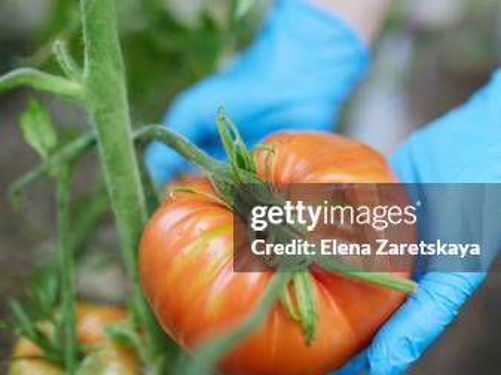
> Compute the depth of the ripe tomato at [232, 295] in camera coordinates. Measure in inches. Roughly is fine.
20 in
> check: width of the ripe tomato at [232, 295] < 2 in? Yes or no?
No
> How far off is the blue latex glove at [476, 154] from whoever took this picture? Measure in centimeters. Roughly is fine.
60 cm
